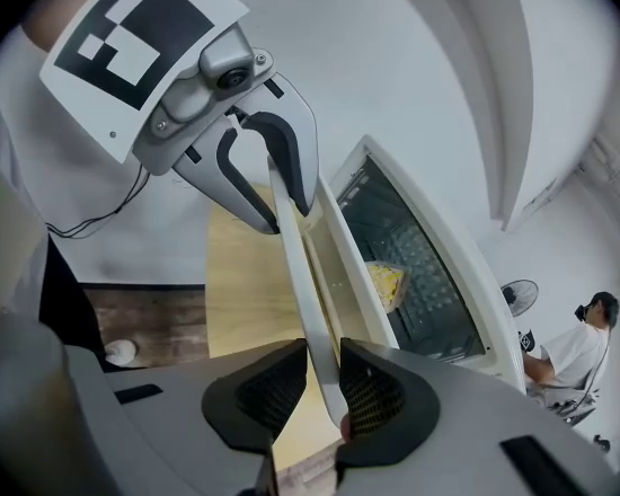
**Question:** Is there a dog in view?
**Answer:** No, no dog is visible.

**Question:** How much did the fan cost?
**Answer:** The photo can't tell us what the fan cost.

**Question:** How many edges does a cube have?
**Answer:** A cube has 12 edges.

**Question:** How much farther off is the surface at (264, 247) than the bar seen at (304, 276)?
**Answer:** Roughly 234 millimetres.

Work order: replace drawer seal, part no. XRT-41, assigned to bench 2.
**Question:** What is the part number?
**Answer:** The part number is XRT-41.

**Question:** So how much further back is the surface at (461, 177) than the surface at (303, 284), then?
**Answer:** Roughly 542 millimetres.

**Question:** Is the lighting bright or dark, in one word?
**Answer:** Bright

